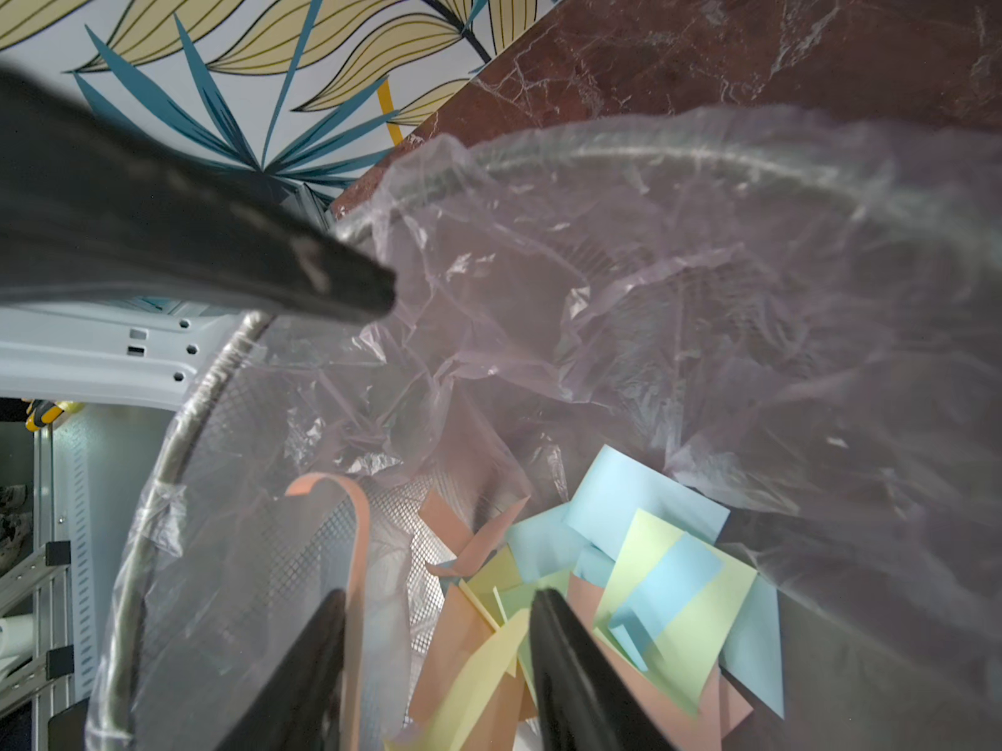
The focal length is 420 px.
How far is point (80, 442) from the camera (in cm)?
63.2
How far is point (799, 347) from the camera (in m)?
0.106
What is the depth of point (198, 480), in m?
0.140
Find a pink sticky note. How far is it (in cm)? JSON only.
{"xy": [490, 536], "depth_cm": 27.3}
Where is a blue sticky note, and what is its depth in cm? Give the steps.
Pixel: (753, 661)
Endpoints: (723, 649), (781, 646)
Span in pixels = sqrt((781 - 723)**2 + (649 - 646)**2) = 58 px
Actual span ~ 2.6 cm
Depth = focal length * actual span / span in pixels = 420 * 2.6 / 58 = 18.8 cm
